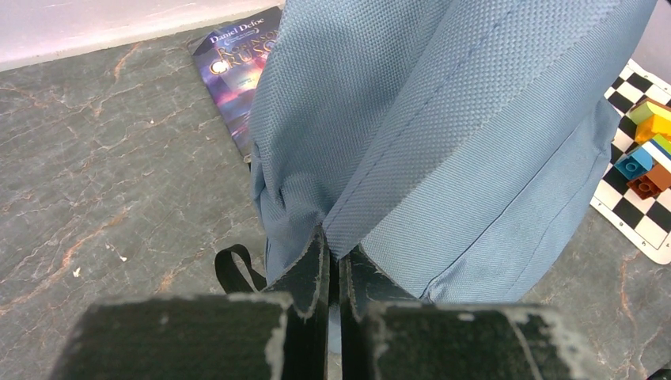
### Pick the nearer of the book located at 238,70 and the surface at 276,226.
the surface at 276,226

### Please determine whether the surface at 77,17 is closer to the camera than the surface at 166,233. (yes/no)
no

### Give me the range from the camera to the surface at 58,52.
48.8 centimeters

### Say the depth of the surface at 205,347.
3.1 centimeters

### Camera-to-surface at 155,264 range?
38.5 centimeters

### The surface at 151,211 — depth?
41.0 centimeters

